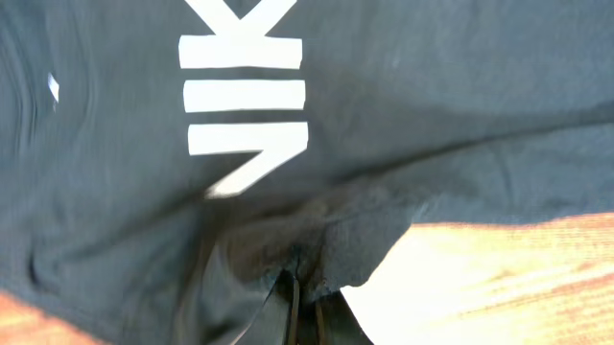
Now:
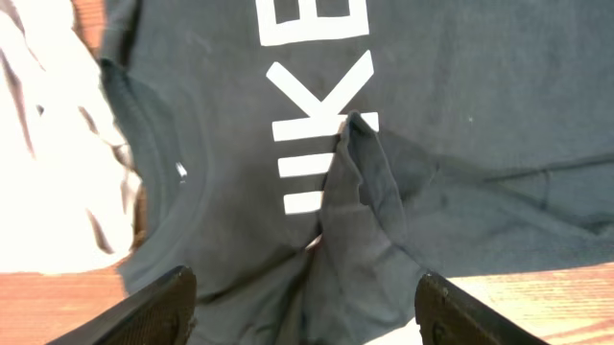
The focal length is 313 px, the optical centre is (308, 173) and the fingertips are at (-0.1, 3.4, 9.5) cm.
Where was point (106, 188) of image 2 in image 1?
out of view
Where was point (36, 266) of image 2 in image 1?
out of view
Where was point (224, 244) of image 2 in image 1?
[108, 185]
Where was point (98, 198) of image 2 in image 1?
out of view
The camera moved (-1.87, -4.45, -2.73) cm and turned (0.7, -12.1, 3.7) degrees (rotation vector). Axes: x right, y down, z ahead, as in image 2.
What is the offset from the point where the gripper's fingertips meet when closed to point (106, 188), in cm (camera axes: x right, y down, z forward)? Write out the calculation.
Same point in image 1: out of view, so can't triangulate
Depth by eye: about 24.1 cm
Right of the camera: about -15.7 cm
Down from the camera: about 1.1 cm
Offset = (right, down, depth) - fingertips = (-15.7, 1.1, 24.1) - (-0.1, 3.4, 9.5) = (-15.6, -2.3, 14.6) cm
Between the fingers? no
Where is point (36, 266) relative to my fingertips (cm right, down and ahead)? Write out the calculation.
Same point in image 1: out of view, so can't triangulate
Depth by eye: about 24.3 cm
Right of the camera: about -21.4 cm
Down from the camera: about 7.4 cm
Offset = (right, down, depth) - fingertips = (-21.4, 7.4, 24.3) - (-0.1, 3.4, 9.5) = (-21.3, 4.0, 14.8) cm
Between the fingers? no
